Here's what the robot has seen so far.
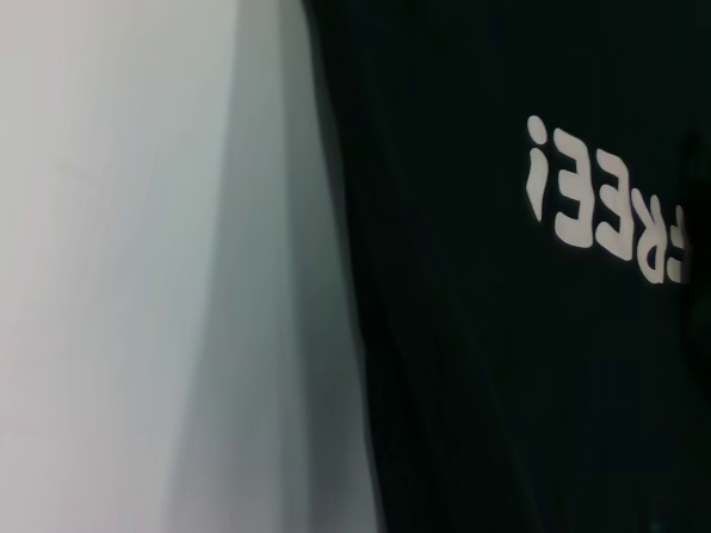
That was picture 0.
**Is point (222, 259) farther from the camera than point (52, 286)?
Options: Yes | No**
Yes

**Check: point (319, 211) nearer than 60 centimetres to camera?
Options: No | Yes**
Yes

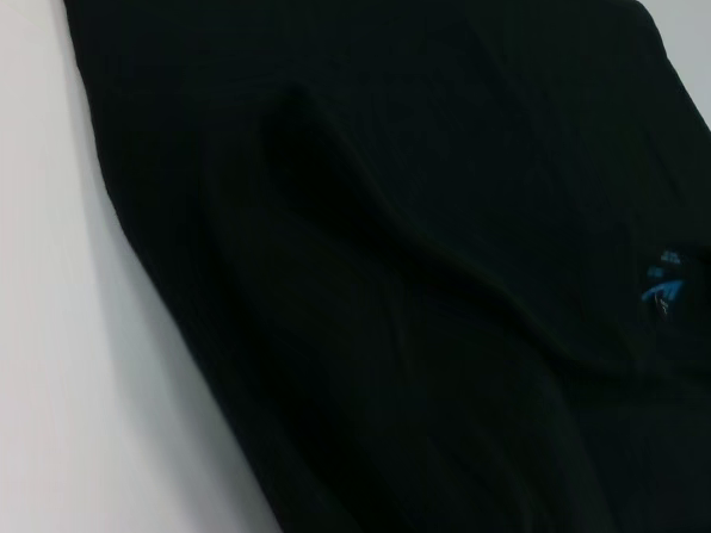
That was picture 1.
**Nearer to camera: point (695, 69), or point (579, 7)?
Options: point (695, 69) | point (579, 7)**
point (579, 7)

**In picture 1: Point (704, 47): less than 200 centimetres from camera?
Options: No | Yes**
Yes

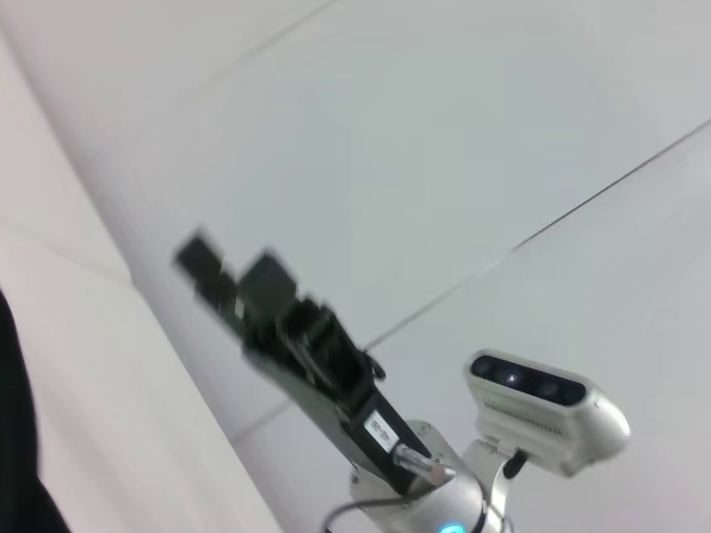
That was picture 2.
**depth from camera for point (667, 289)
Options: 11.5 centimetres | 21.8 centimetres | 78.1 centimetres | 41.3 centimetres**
78.1 centimetres

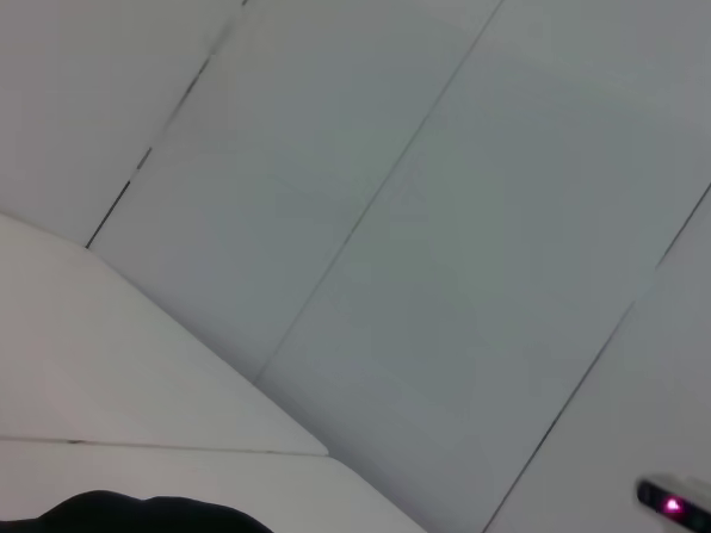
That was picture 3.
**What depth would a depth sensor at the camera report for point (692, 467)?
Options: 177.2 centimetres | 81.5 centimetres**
81.5 centimetres

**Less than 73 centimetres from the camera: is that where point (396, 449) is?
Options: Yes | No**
No

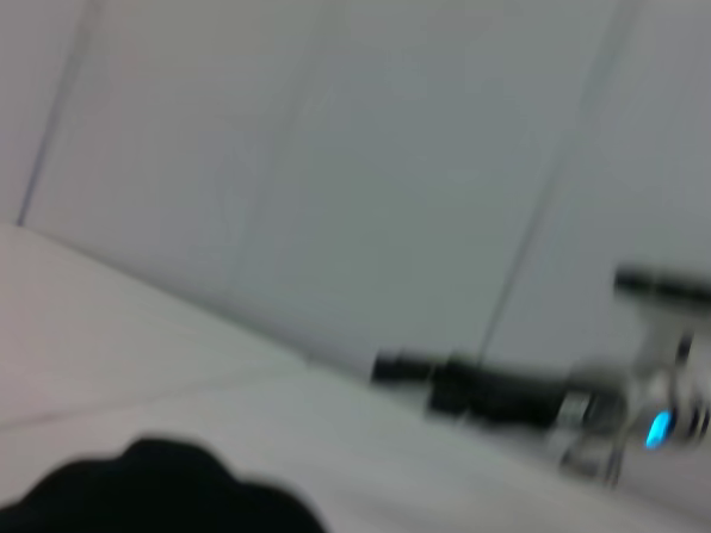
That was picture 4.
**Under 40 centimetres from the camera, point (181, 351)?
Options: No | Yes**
No

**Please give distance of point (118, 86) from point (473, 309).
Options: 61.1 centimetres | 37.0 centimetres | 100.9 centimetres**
61.1 centimetres

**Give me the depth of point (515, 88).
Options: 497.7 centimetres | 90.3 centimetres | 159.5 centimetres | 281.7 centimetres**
90.3 centimetres

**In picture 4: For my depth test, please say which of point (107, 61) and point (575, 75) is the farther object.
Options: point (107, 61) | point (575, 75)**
point (107, 61)

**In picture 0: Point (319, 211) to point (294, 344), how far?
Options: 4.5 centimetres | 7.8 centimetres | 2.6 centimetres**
4.5 centimetres

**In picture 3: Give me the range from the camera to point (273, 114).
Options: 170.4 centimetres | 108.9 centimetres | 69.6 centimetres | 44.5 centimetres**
108.9 centimetres

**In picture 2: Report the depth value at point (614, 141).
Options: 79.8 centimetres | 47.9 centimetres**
79.8 centimetres

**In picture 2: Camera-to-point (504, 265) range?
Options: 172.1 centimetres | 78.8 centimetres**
78.8 centimetres

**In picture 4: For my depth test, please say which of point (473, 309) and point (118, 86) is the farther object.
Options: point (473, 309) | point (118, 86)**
point (118, 86)

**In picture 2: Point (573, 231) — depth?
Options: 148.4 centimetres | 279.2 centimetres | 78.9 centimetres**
78.9 centimetres

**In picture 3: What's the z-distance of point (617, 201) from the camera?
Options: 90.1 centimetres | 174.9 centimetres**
90.1 centimetres

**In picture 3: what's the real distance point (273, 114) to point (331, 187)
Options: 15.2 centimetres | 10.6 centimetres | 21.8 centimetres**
15.2 centimetres

